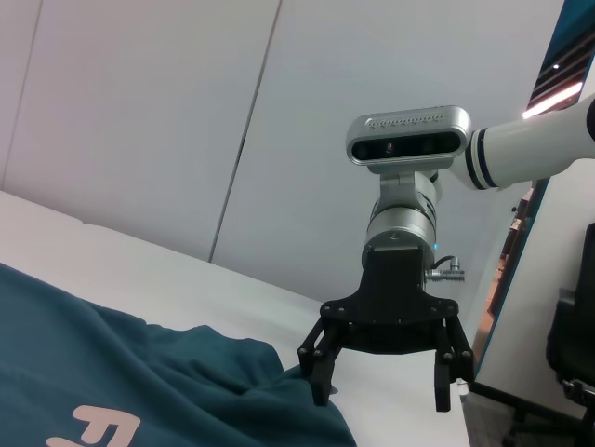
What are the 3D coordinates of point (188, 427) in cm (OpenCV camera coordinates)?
(-7.3, 14.1, 40.2)

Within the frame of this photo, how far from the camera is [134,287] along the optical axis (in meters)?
0.68

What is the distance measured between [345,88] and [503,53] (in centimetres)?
22.5

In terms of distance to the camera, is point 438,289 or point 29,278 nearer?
point 29,278

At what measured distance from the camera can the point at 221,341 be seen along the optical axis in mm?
579

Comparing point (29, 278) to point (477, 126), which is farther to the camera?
point (477, 126)

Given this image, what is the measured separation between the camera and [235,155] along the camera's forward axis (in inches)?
35.30

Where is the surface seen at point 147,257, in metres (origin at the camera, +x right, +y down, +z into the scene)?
(-0.211, 0.044, 0.828)

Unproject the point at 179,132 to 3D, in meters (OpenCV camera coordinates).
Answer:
(-0.179, -0.152, 0.909)

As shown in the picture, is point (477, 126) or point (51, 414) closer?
point (51, 414)

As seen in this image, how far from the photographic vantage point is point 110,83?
91.9 centimetres

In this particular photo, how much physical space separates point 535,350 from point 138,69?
239.0cm

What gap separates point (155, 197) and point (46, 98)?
0.24 meters

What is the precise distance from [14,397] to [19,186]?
2.202 feet

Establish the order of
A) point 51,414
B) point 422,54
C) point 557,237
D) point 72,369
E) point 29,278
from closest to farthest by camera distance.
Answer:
point 51,414 < point 72,369 < point 29,278 < point 422,54 < point 557,237

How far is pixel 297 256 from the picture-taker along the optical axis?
0.90 metres

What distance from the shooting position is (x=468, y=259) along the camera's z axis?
33.52 inches

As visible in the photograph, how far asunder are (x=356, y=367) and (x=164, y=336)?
234 millimetres

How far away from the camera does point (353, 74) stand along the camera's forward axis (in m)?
0.84

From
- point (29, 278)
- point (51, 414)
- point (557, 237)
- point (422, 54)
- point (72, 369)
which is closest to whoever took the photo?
point (51, 414)

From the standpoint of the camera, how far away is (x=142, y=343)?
0.50 meters

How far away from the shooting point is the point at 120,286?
2.207 feet

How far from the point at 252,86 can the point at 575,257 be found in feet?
7.15
